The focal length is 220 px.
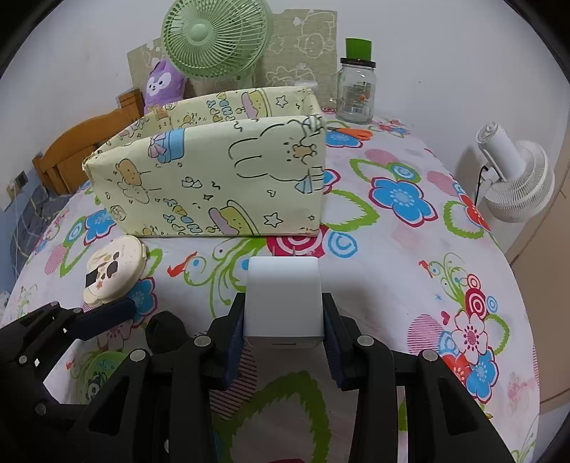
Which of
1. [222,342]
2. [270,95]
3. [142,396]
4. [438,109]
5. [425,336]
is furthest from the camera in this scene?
[438,109]

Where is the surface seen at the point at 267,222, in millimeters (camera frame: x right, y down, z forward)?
(-12, -16, 161)

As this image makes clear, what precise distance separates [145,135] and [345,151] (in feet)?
0.869

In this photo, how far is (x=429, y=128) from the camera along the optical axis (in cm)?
46.6

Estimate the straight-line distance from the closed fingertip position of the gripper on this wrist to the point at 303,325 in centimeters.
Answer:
3.5

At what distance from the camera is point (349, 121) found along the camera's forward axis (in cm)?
38.5

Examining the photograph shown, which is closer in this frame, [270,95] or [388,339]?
[388,339]

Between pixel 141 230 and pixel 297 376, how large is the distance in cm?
18.0

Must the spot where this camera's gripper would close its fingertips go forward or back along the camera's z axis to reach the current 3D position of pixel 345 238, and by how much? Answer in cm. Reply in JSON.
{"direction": "forward", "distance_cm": 4.4}

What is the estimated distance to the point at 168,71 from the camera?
1.198ft

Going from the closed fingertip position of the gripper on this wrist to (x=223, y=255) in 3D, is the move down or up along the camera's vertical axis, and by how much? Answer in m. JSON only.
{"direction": "up", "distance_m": 0.027}

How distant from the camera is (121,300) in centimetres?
12.6

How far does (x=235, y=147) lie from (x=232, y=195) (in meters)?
0.035

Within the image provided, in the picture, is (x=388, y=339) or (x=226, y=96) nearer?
(x=388, y=339)

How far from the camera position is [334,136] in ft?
1.066

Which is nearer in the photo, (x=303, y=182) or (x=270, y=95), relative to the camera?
(x=303, y=182)

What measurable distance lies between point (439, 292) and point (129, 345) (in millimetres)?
236

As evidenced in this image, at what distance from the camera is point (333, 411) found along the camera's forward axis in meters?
0.093

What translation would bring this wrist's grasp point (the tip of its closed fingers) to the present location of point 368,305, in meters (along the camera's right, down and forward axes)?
(0.056, 0.005, 0.006)

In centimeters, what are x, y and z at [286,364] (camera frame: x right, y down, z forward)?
(0.2, 7.0, 11.5)

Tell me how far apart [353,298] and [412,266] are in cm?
6.0

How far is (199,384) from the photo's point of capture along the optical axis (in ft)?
0.183

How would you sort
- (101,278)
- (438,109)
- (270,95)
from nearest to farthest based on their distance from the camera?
1. (101,278)
2. (270,95)
3. (438,109)

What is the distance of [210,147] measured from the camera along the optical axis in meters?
0.115

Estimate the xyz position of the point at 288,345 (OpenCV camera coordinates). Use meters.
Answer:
(0.003, 0.053, 0.107)

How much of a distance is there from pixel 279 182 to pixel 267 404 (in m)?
0.134

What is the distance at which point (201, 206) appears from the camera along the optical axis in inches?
5.95
